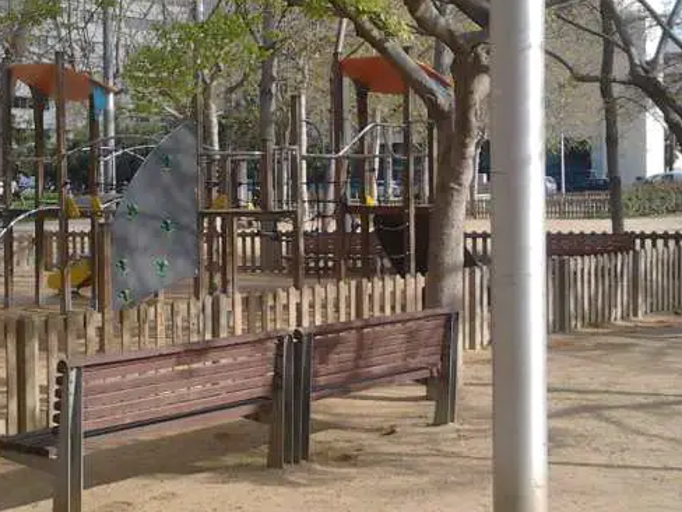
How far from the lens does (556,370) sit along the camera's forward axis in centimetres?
1309

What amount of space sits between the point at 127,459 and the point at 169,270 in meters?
7.85

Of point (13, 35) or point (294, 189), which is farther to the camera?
point (13, 35)

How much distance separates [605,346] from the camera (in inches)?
593

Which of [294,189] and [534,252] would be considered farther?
[294,189]

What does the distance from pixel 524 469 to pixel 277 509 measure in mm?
1940

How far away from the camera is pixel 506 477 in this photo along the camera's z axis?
6.08 metres

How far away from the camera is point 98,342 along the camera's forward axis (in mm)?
10332

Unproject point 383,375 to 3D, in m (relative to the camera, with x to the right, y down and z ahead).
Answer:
(0.31, 0.88, 9.65)

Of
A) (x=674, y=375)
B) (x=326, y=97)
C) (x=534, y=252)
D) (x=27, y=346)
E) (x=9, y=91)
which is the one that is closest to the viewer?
(x=534, y=252)

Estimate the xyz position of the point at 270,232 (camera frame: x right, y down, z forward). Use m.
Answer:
(-1.34, -0.44, 24.47)

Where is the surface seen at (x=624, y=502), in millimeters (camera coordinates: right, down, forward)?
(1624, 1426, 7731)

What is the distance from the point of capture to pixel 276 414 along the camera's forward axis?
8613 mm

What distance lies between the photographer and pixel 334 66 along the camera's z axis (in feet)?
77.3

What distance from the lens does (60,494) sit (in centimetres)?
699

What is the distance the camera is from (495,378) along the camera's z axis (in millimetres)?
6219

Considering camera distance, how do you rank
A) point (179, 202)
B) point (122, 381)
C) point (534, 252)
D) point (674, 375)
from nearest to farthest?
point (534, 252), point (122, 381), point (674, 375), point (179, 202)

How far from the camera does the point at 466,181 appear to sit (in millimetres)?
11974

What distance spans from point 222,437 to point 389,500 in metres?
2.37

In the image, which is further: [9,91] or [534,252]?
[9,91]

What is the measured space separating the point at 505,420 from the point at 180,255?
11.1 metres

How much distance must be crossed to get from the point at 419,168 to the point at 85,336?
26054 mm

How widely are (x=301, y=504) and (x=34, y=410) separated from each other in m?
2.73
